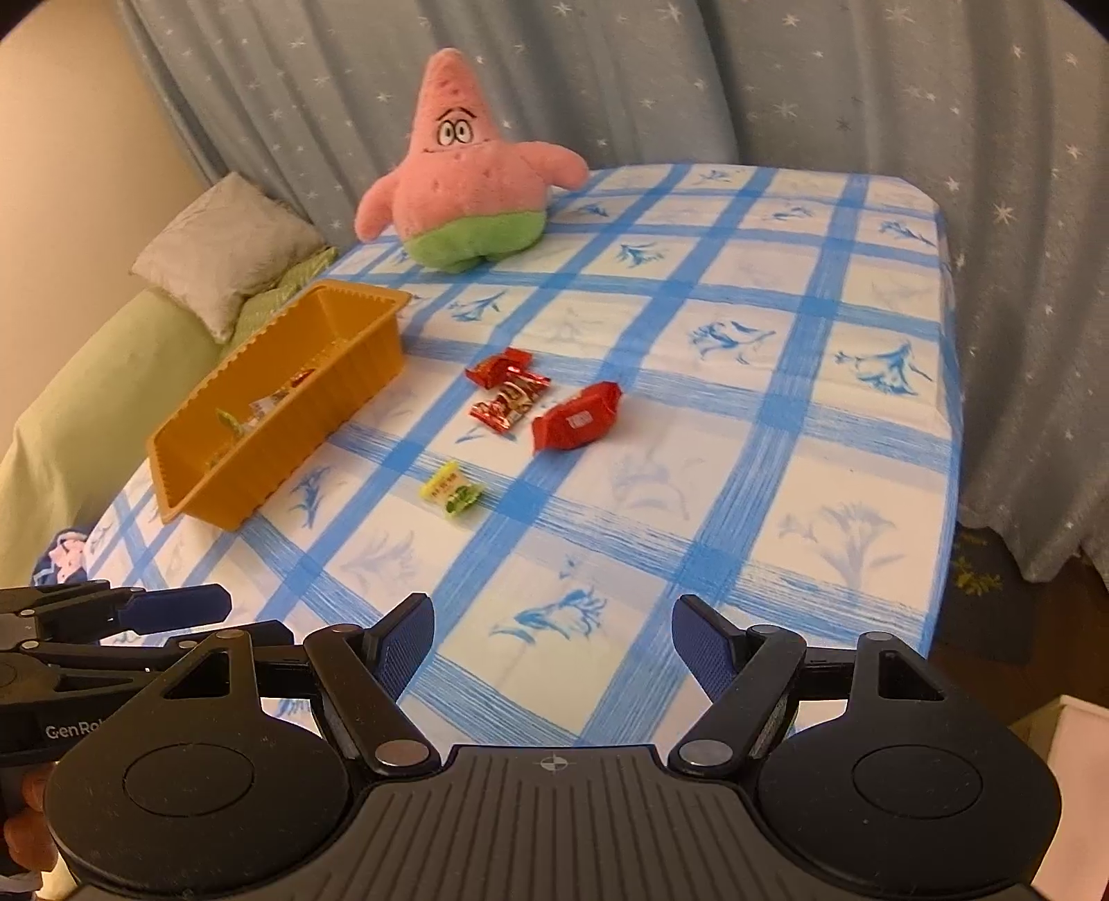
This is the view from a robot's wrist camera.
Operator: How wide is the red snack packet at (x=579, y=421) from the gripper's point of view, in millimeters? Digits only.
Robot: 29
Operator: How long is the red snack packet at (x=579, y=421) please, in millimeters? Digits only.
Robot: 60
